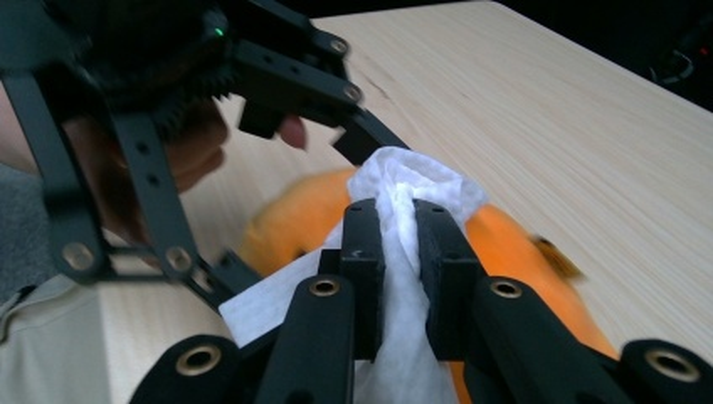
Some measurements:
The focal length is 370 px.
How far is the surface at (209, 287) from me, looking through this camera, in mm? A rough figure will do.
102

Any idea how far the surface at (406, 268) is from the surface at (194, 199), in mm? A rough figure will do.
211

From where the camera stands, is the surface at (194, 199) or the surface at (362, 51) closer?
surface at (194, 199)

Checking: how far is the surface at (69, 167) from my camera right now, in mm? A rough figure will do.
98

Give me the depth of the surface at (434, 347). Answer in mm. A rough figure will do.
74

